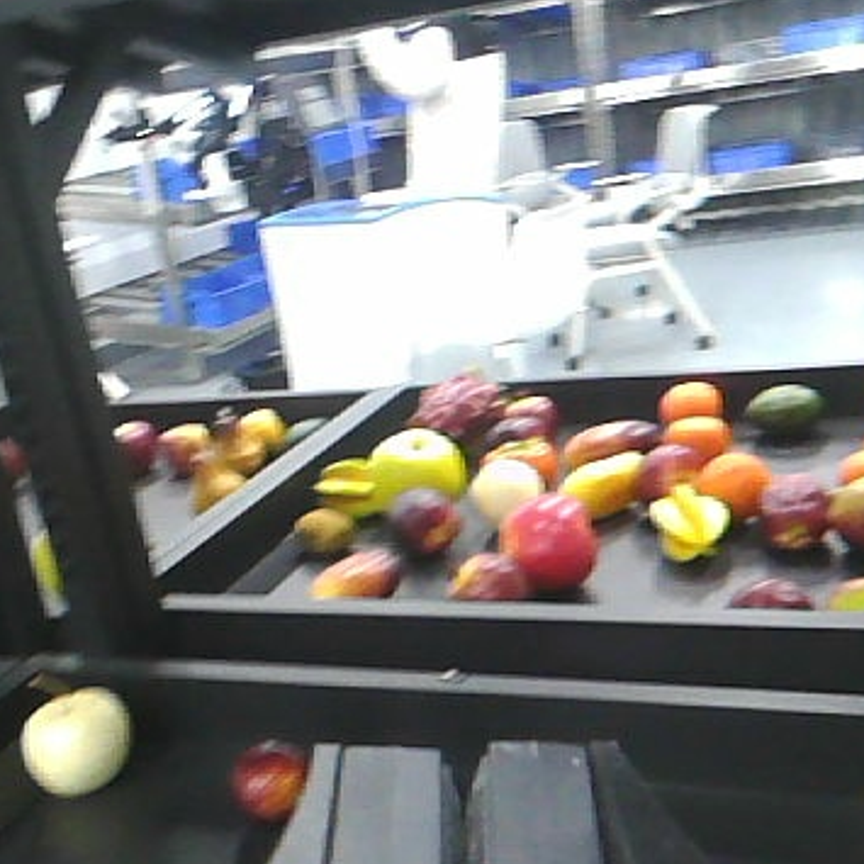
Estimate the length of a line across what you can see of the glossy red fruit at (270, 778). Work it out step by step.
Real size ≈ 5.8 cm
Endpoints: (270, 741), (270, 821)
Size in pixels = 821 − 741 = 80 px
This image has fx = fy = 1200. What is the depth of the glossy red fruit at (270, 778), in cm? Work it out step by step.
Depth = focal length × real size / size in pixels = 1200 × 5.8 / 80 = 87.0 cm
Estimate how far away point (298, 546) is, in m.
1.397
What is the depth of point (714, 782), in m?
0.858
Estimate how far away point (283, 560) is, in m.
1.370
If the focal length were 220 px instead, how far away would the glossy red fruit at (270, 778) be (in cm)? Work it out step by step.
Depth = focal length × real size / size in pixels = 220 × 5.8 / 80 = 15.9 cm
